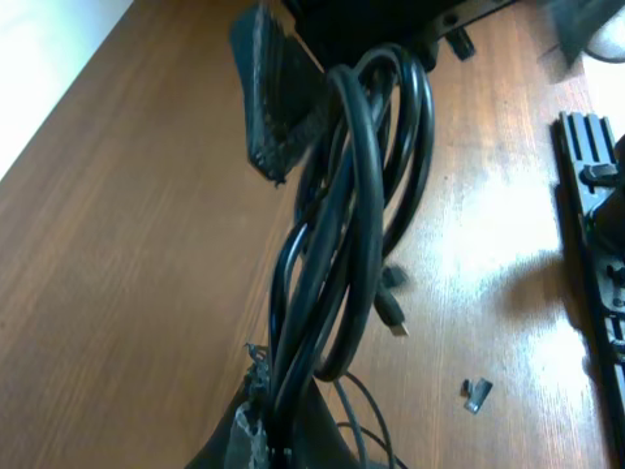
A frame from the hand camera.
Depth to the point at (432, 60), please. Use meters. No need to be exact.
0.19
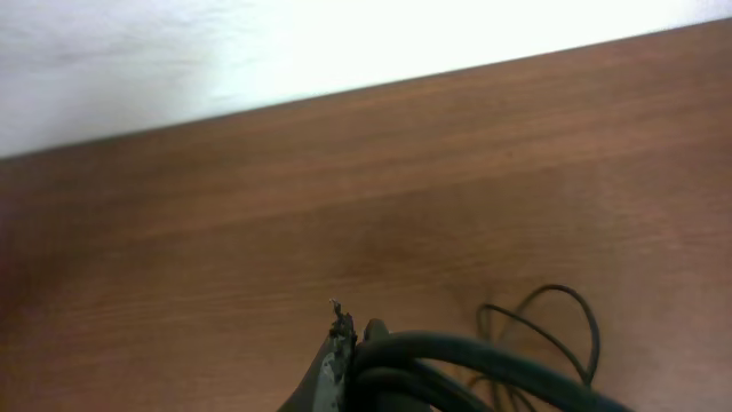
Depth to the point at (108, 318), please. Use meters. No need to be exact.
0.39
